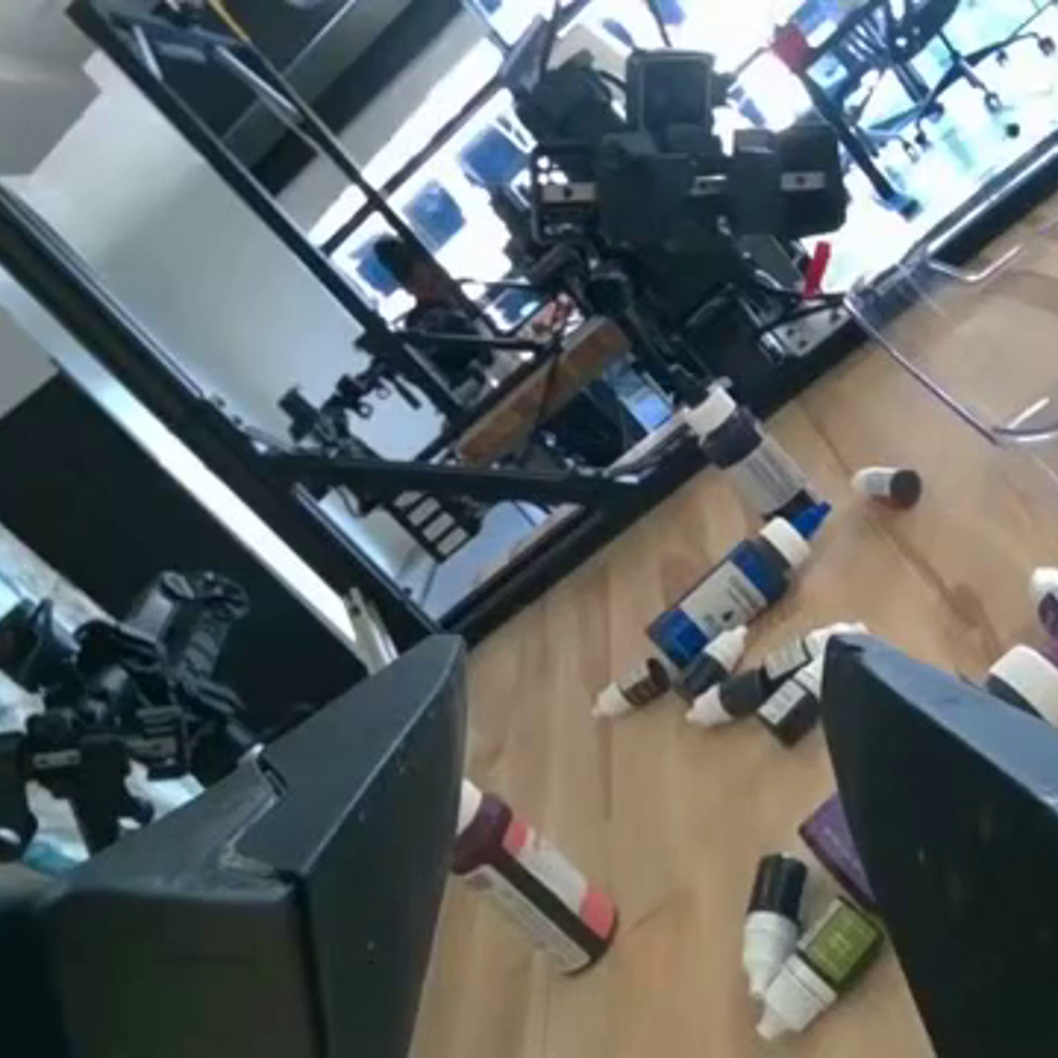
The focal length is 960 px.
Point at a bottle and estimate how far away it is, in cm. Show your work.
Position in the image: (504, 856)
Edge pixels: (497, 907), (553, 846)
Size in pixels = sqrt((553 - 497)^2 + (907 - 846)^2) = 83 px
Real size ≈ 3.2 cm
Depth = focal length * real size / size in pixels = 960 * 3.2 / 83 = 37.0 cm
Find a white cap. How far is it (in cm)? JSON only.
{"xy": [1027, 671], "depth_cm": 30.3}
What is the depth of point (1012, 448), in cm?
46.0
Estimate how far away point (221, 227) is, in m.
3.473
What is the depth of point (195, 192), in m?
3.457
